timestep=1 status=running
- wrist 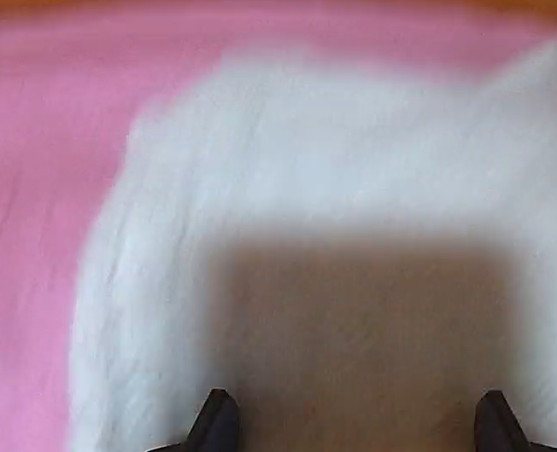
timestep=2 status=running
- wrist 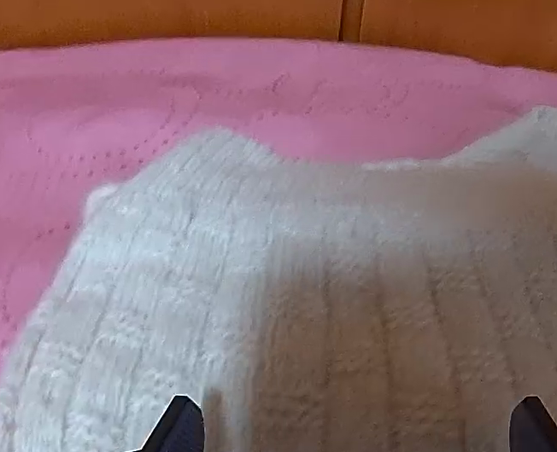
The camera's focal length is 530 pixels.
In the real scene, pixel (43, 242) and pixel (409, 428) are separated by 0.19m, point to point.
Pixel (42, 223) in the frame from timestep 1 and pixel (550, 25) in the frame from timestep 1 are 0.50m apart.
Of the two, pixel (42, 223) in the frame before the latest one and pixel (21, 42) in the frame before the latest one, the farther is pixel (21, 42) in the frame before the latest one.
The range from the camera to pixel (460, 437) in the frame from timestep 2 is 0.14m.
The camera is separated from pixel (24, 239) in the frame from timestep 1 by 0.22m.
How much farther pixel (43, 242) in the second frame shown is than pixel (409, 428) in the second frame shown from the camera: 0.10m.
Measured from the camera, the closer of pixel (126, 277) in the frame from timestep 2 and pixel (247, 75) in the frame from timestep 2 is pixel (126, 277) in the frame from timestep 2.
